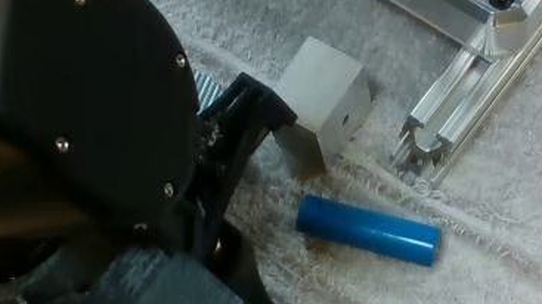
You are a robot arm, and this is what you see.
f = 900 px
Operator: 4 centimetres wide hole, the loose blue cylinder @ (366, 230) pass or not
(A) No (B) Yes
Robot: (B) Yes
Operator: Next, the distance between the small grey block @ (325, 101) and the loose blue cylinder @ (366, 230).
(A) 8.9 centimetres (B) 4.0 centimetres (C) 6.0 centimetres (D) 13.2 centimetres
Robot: (C) 6.0 centimetres
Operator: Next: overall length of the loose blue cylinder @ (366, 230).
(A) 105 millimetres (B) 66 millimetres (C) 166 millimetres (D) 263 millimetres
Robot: (B) 66 millimetres
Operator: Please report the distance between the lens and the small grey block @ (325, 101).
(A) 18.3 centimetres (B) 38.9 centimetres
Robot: (B) 38.9 centimetres
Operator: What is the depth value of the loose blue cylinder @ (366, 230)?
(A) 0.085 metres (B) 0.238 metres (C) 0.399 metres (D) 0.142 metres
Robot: (C) 0.399 metres
